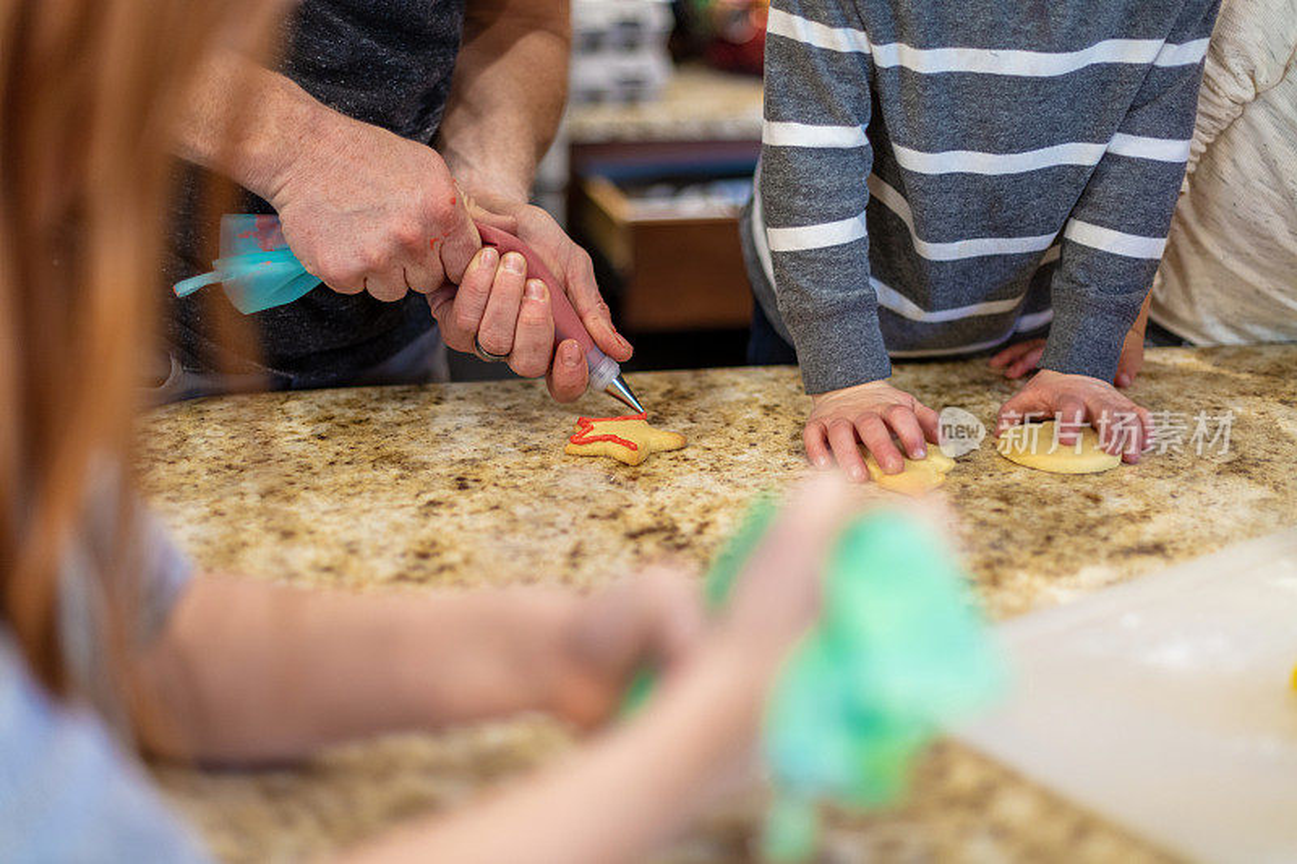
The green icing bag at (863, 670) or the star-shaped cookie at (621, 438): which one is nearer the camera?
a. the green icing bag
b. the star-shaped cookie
a
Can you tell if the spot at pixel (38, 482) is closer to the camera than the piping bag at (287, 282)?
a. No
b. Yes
b
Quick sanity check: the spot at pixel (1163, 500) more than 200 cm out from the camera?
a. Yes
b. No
b
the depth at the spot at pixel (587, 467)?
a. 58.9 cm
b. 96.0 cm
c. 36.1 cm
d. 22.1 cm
b
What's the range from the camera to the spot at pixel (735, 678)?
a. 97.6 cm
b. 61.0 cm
b
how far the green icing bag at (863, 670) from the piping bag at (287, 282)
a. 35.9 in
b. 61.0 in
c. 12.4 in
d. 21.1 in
d
